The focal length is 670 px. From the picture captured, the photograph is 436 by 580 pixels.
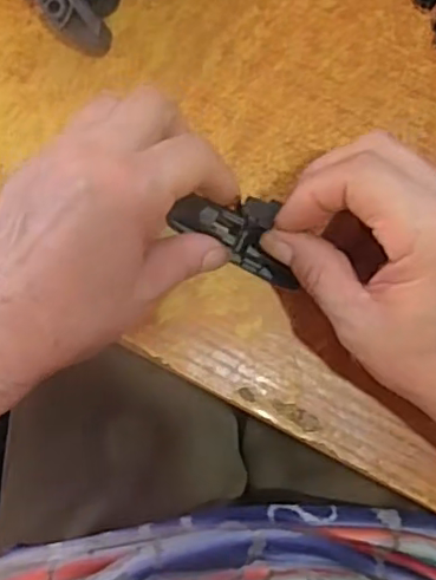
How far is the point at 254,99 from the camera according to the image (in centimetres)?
34.5

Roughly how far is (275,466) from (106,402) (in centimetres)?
12.8

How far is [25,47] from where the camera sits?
33.6cm

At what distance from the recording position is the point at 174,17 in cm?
34.6

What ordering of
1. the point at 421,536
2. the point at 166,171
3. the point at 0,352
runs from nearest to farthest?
1. the point at 0,352
2. the point at 166,171
3. the point at 421,536

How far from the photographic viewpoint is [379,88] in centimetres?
35.4

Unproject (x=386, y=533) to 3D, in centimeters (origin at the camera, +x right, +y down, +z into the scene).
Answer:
(10.0, 14.5, 40.6)

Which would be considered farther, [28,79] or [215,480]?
[215,480]

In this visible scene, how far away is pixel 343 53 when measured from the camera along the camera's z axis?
0.35 m

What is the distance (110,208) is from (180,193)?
3.5 cm

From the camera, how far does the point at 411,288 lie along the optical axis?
258 millimetres

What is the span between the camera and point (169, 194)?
270 mm

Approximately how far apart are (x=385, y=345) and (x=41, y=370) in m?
0.14

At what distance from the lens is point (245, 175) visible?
13.51 inches

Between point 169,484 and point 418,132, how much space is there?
0.832 ft

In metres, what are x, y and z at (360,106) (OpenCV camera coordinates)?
(0.073, -0.094, 0.351)

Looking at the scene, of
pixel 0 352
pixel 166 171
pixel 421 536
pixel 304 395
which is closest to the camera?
pixel 0 352

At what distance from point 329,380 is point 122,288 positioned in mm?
126

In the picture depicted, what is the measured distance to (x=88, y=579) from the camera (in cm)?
36.5

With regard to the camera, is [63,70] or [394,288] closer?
[394,288]

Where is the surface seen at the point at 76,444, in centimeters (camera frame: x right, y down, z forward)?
(-8.7, 9.5, 40.6)

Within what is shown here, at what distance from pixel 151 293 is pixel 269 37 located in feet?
0.52

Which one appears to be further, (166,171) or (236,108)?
(236,108)
